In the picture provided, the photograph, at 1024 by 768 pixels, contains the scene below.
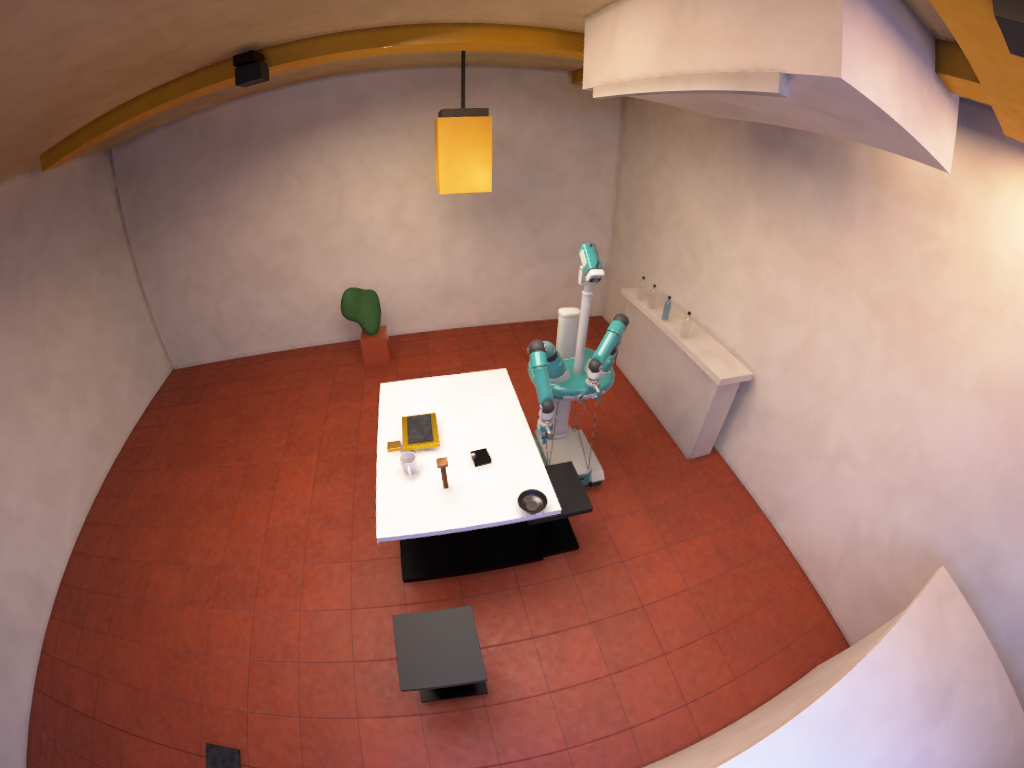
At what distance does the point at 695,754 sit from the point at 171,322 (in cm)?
629.7

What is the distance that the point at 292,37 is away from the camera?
1.425m

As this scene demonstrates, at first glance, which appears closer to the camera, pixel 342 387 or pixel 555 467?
pixel 555 467

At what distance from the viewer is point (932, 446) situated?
1.179 metres

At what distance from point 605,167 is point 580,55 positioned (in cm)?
207.1

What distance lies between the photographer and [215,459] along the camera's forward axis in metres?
2.861

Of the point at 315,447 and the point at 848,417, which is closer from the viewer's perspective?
the point at 848,417

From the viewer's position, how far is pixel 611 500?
274.7 centimetres

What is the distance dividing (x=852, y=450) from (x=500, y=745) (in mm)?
2593

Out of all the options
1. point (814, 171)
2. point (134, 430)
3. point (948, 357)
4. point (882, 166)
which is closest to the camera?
point (948, 357)

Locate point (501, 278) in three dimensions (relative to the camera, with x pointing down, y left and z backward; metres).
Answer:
(-1.258, 0.125, -4.576)

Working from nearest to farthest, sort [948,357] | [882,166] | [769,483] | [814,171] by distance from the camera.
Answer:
[948,357], [882,166], [814,171], [769,483]

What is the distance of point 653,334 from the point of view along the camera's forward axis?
3.399 m

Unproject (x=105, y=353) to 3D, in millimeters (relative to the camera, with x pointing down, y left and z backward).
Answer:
(-333, 4434, -2632)

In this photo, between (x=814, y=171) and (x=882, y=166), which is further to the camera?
(x=814, y=171)

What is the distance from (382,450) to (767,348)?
2.669 metres

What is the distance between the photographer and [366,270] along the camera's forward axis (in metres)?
4.114

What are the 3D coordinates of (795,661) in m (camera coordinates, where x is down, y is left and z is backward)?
(1.741, -1.779, -1.569)

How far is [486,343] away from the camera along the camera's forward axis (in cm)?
453.0

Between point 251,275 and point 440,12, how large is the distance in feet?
11.641

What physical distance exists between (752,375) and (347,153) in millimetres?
4241

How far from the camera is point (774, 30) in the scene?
1.997ft

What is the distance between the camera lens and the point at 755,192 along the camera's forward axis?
7.327 feet
